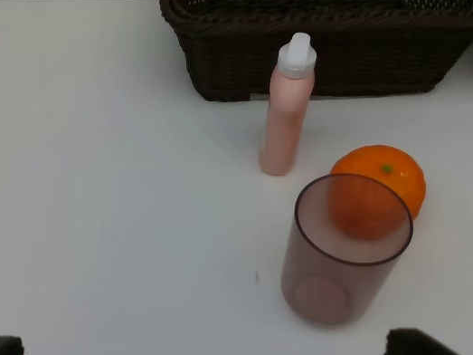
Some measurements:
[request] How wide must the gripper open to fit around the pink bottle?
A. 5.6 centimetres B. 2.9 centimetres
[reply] B.
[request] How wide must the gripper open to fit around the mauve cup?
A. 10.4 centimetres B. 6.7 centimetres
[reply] B.
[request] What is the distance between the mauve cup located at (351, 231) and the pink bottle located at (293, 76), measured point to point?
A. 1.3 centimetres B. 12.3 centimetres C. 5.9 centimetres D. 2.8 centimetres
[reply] B.
